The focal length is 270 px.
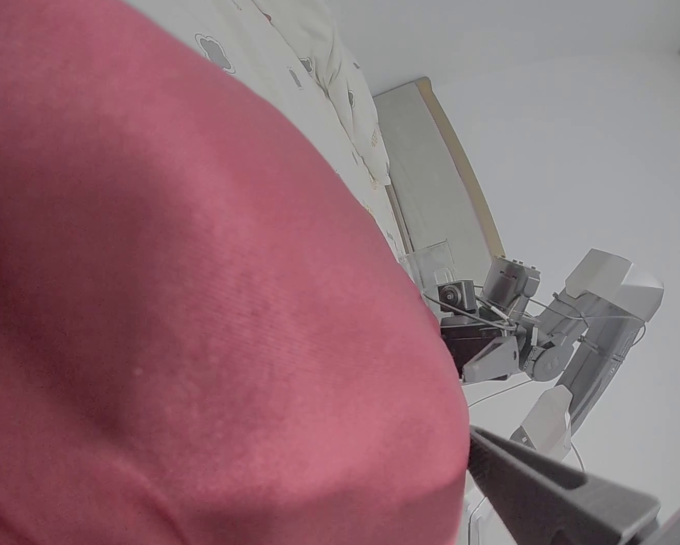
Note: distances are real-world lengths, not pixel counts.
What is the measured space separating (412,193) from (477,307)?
101.0 centimetres

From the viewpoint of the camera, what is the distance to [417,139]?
1188mm

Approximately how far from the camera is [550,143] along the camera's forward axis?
1.099m

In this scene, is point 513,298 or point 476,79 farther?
point 476,79

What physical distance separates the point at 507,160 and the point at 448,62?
59.1cm

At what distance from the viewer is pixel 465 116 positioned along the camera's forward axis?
4.149ft

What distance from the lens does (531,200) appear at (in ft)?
3.667

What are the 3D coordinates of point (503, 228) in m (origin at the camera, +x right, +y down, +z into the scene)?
(0.760, -0.214, 1.141)

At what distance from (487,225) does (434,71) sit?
86.7 cm

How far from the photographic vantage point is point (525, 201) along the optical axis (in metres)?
1.125

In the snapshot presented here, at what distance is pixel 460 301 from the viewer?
0.251 m

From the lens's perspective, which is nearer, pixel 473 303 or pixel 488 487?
pixel 488 487

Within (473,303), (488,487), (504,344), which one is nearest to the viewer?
(488,487)

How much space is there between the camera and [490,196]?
3.860ft

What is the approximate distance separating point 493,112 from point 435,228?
2.603 ft

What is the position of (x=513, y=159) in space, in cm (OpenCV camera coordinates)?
(85.9, -57.2, 116.3)

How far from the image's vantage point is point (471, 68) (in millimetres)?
1199

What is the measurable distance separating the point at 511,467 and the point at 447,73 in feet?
5.661

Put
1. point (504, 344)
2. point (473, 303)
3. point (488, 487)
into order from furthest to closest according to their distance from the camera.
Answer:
point (473, 303)
point (504, 344)
point (488, 487)

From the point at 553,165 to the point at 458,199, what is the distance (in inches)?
23.28

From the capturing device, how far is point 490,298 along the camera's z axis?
275 millimetres

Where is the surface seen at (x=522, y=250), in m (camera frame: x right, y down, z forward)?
(0.840, -0.116, 1.104)

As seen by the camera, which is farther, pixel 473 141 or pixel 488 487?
pixel 473 141
